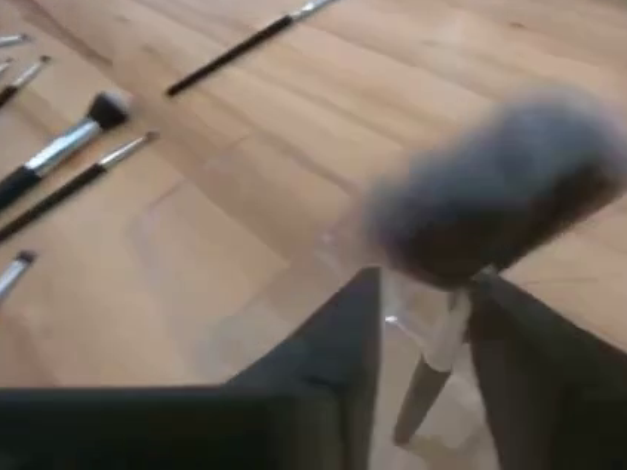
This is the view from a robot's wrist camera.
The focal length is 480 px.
Query: Fingertips to the handle seen at [21, 180], what's the distance? A rough figure will do. Tell me briefly.
Result: roughly 30 centimetres
